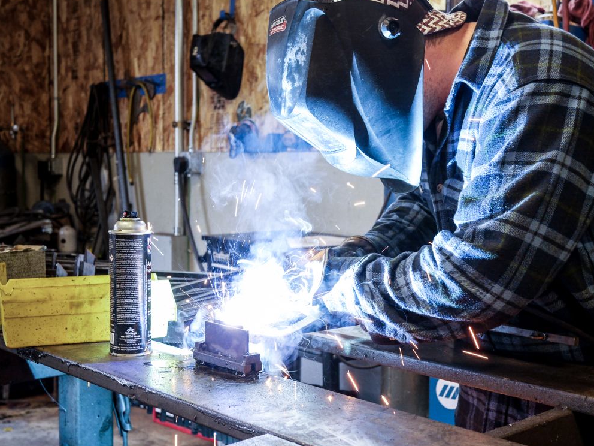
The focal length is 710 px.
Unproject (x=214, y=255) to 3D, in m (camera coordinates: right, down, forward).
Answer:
(-0.49, 0.19, 4.21)

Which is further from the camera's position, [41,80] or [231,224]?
[41,80]

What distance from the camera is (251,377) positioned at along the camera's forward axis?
159cm

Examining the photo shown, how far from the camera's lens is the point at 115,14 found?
6537 millimetres

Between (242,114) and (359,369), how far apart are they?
7.05 ft

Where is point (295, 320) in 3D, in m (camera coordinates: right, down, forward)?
(0.00, 0.25, 1.84)

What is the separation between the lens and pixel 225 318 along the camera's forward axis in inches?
72.2

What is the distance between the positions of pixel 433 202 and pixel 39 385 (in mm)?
4239

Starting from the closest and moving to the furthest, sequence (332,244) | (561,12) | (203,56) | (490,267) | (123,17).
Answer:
(490,267), (561,12), (332,244), (203,56), (123,17)

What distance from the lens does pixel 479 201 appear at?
142cm

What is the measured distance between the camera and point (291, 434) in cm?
120

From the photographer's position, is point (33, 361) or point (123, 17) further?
point (123, 17)

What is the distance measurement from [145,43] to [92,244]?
1924 mm

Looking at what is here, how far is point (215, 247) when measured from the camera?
4268mm

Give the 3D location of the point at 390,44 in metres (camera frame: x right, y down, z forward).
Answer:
(0.20, -0.39, 1.55)

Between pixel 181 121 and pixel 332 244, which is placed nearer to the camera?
pixel 332 244

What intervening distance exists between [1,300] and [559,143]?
55.0 inches

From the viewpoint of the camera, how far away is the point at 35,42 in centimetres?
729

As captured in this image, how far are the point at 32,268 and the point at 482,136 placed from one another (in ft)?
4.54

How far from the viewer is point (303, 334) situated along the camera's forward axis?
1966mm

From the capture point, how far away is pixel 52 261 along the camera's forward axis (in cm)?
283

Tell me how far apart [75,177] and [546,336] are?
20.1ft

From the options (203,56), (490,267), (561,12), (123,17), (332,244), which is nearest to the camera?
(490,267)
